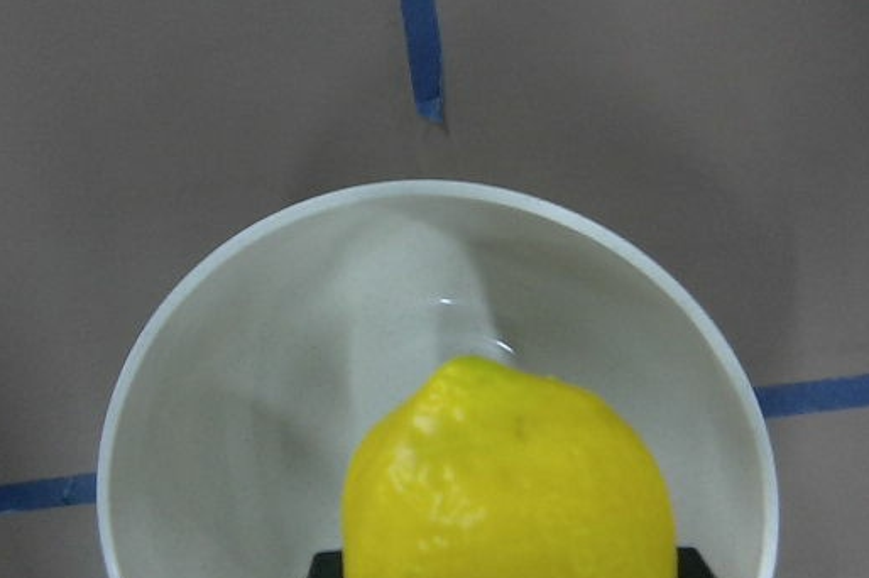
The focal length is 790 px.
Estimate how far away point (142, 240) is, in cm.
24.3
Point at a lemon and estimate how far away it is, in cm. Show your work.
Position in the image: (508, 529)
Opposite edges: (344, 534), (673, 534)
Size in the image = 673 - 344 = 329 px
Actual size ≈ 6.0 cm
Depth = focal length × actual size / size in the image = 790 × 6.0 / 329 = 14.4 cm
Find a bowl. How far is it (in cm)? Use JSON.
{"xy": [320, 315], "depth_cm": 22.4}
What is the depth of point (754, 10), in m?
0.22
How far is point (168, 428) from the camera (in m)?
0.19
